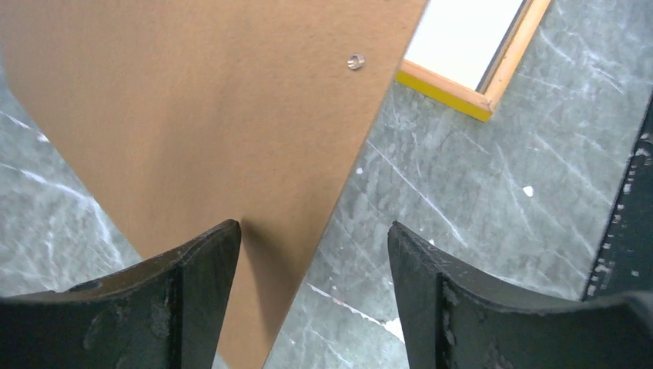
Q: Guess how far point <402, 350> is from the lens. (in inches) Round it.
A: 11 inches
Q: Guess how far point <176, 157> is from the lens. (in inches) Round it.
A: 7 inches
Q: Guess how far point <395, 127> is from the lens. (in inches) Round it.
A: 13 inches
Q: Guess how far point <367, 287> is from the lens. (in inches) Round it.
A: 12 inches
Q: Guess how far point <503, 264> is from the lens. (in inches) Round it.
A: 12 inches
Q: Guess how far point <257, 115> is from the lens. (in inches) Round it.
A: 5 inches
